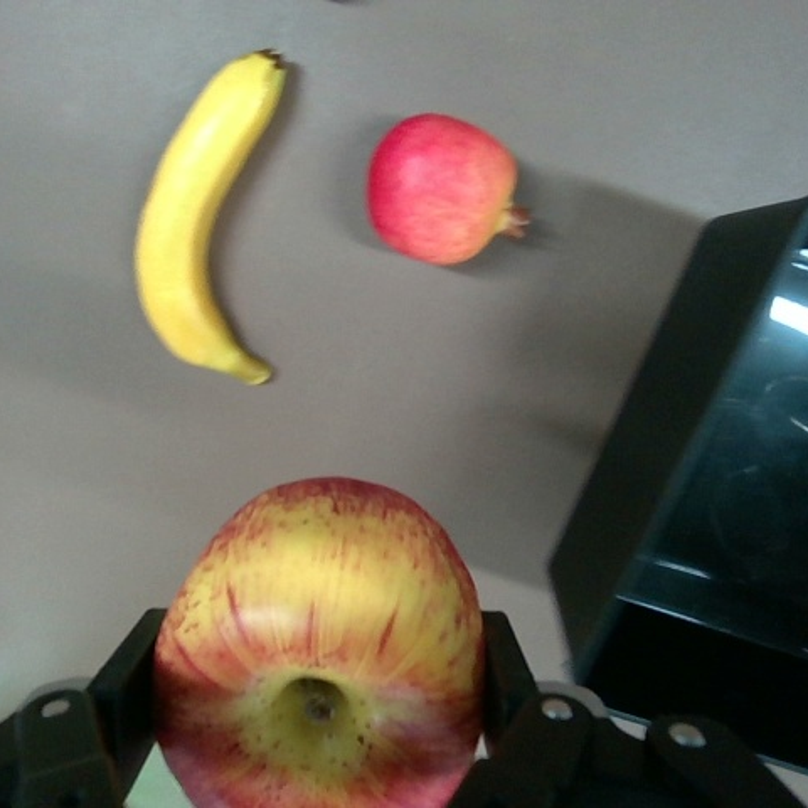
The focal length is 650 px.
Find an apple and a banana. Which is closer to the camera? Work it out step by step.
Apple: at (320, 643), depth: about 11.6 cm
Banana: at (209, 150), depth: about 35.7 cm
Compare the depths: 11.6 < 35.7
Closer: apple
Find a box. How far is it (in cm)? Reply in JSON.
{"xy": [724, 563], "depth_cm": 42.8}
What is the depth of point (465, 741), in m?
0.13
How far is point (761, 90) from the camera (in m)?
0.34
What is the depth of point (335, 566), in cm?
12.0
